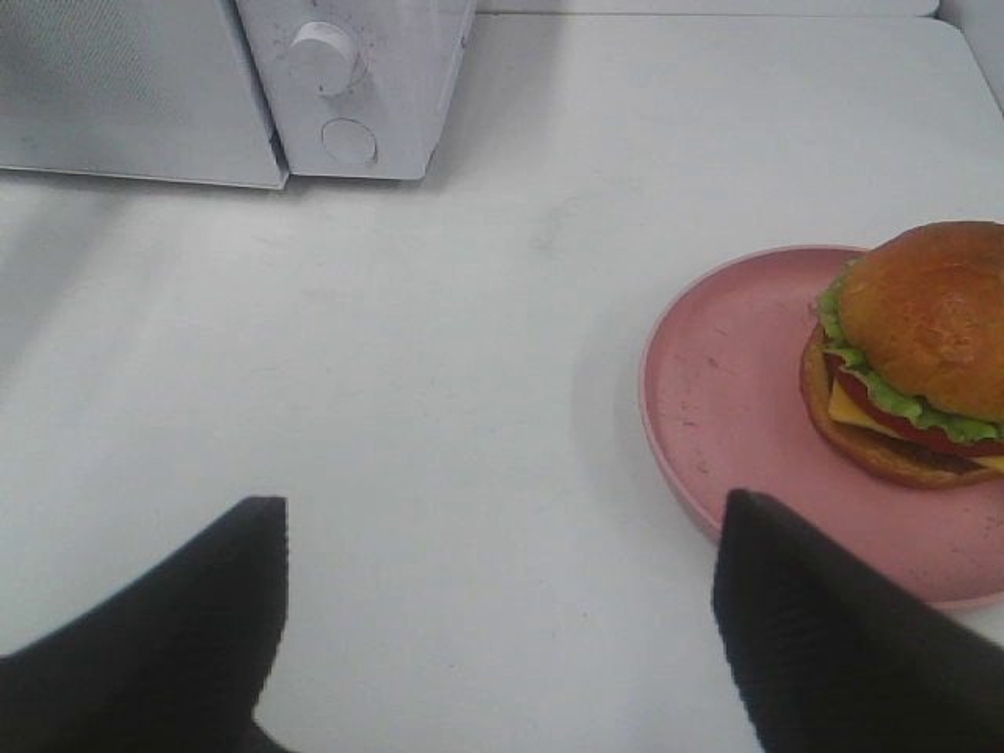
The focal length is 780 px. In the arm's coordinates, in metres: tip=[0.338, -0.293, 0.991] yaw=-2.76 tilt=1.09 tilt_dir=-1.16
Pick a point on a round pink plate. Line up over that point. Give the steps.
Round pink plate: pixel (738, 392)
Where the gripper would land: below the image
Error right in the image ≈ 0.118 m
Error up in the image ≈ 0.199 m
Image right, in the arm's axes = (cos(yaw), sin(yaw)) = (cos(-2.76), sin(-2.76)) = (-0.928, -0.372)
Image up, in the arm's axes = (-sin(yaw), cos(yaw)) = (0.372, -0.928)
Move = error right · image right + error up · image up = 0.118 · (-0.928, -0.372) + 0.199 · (0.372, -0.928) = (-0.035, -0.229) m
New position = tip + move = (0.338, -0.293) + (-0.035, -0.229) = (0.303, -0.522) m
Length of the move = √((-0.035)² + (-0.229)²) = 0.232 m
Lined up to begin with (within 0.02 m)? 0.232 ≥ 0.02, so no
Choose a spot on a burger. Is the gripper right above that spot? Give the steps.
Burger: pixel (926, 338)
Where the gripper would land: below the image
Error right in the image ≈ 0.172 m
Error up in the image ≈ 0.160 m
Image right, in the arm's axes = (cos(yaw), sin(yaw)) = (cos(-2.76), sin(-2.76)) = (-0.928, -0.372)
Image up, in the arm's axes = (-sin(yaw), cos(yaw)) = (0.372, -0.928)
Move = error right · image right + error up · image up = 0.172 · (-0.928, -0.372) + 0.160 · (0.372, -0.928) = (-0.100, -0.212) m
New position = tip + move = (0.338, -0.293) + (-0.100, -0.212) = (0.238, -0.505) m
Length of the move = √((-0.100)² + (-0.212)²) = 0.234 m
Lined up (within 0.02 m)? 0.234 ≥ 0.02, so no
